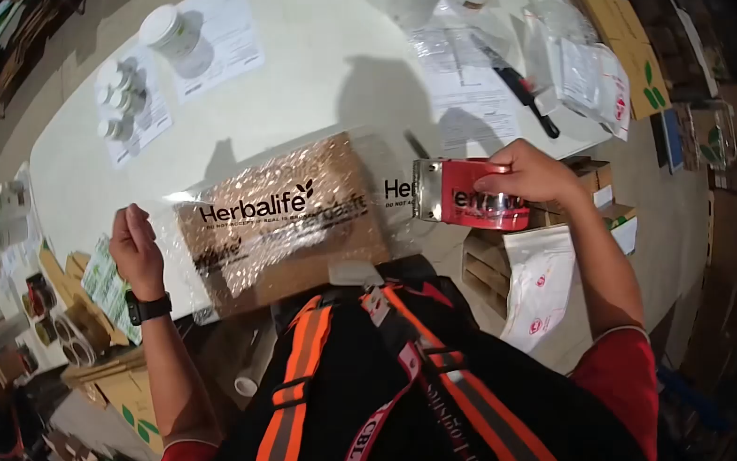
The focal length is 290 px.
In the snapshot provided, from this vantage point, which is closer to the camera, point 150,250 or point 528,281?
point 150,250

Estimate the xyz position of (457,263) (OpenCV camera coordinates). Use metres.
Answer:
(0.467, 0.169, 1.448)

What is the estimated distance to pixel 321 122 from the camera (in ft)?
1.77

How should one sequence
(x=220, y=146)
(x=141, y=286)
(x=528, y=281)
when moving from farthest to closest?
(x=528, y=281) > (x=220, y=146) > (x=141, y=286)

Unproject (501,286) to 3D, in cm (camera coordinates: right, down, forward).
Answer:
(52.0, 21.2, 102.6)

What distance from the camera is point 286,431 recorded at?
187 mm

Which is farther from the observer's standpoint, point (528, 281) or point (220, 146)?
point (528, 281)

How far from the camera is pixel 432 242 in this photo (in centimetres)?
144.9

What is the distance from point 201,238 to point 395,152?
394mm

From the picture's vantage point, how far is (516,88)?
22.64 inches

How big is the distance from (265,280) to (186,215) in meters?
0.18

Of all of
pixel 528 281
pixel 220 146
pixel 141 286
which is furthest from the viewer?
pixel 528 281

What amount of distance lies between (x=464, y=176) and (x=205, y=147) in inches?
19.98

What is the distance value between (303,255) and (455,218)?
24.1cm

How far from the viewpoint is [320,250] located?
17.81 inches

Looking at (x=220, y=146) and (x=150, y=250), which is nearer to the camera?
(x=150, y=250)

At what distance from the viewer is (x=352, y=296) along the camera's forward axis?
1.203ft

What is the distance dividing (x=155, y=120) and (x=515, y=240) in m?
1.14

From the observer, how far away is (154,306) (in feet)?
0.87

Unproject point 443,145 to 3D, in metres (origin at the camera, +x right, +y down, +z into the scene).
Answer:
(0.157, -0.178, 0.573)

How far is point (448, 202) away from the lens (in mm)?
345

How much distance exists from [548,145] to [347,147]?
537 millimetres

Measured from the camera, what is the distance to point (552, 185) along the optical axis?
0.26m
